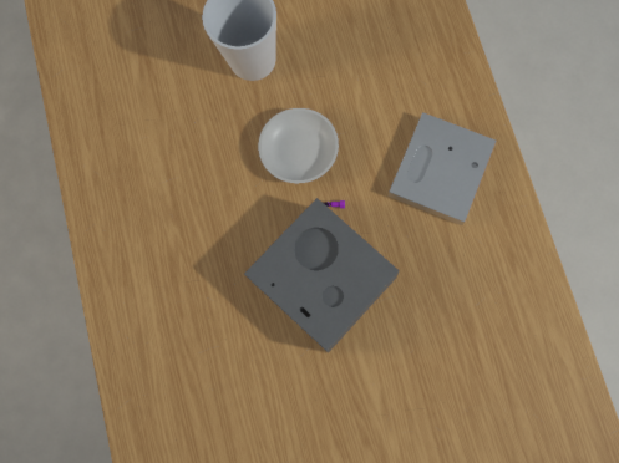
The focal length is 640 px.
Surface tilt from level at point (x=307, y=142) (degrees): 0
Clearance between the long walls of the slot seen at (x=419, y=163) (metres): 0.019
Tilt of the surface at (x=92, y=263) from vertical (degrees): 90
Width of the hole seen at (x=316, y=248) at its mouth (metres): 0.045
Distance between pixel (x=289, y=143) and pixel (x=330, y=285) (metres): 0.182
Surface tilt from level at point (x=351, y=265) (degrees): 0
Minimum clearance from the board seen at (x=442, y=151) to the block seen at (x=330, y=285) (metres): 0.063
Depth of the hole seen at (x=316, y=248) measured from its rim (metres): 0.008
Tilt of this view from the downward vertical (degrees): 14
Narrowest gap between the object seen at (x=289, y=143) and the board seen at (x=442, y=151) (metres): 0.068
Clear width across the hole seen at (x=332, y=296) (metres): 0.022
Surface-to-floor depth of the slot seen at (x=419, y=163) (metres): 0.004
